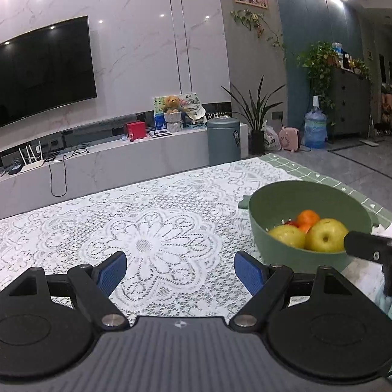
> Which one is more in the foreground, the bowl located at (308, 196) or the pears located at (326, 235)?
pears
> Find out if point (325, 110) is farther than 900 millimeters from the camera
Yes
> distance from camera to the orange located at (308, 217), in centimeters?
34.8
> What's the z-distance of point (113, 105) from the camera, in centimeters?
159.4
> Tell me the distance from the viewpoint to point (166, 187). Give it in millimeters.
580
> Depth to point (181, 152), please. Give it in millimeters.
1700
